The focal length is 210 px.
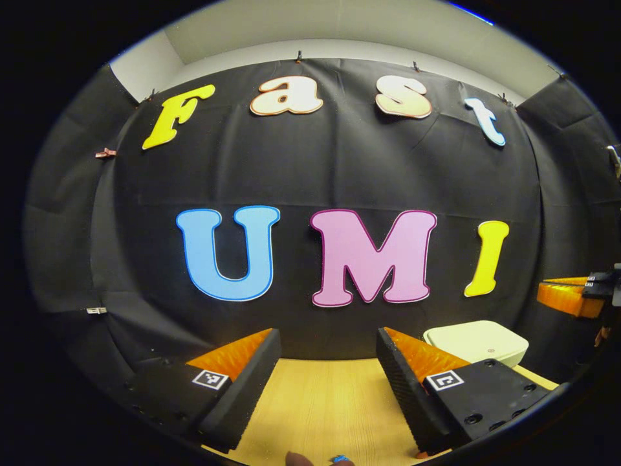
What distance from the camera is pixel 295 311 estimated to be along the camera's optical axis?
1.835ft

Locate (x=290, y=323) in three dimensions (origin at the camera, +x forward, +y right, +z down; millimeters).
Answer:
(565, -63, 308)

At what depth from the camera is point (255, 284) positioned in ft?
1.787

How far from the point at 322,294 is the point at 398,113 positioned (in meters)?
0.659

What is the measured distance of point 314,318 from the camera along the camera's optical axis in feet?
1.838

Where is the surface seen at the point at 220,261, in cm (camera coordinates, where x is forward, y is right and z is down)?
(54.6, -25.8, 8.9)

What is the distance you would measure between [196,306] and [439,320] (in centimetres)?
78.0

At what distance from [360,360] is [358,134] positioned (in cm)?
84.2

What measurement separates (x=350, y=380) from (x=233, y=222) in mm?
659

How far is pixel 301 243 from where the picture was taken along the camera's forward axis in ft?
1.779

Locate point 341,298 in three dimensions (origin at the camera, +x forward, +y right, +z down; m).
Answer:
(0.538, 0.085, 0.203)

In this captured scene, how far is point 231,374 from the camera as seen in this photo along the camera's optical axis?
0.231ft

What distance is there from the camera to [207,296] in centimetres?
56.0

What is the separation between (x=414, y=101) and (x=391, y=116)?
0.135 metres

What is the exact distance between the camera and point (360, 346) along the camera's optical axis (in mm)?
568

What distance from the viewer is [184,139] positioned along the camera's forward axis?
543 mm

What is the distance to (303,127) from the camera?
527 millimetres

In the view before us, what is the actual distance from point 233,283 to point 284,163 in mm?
402
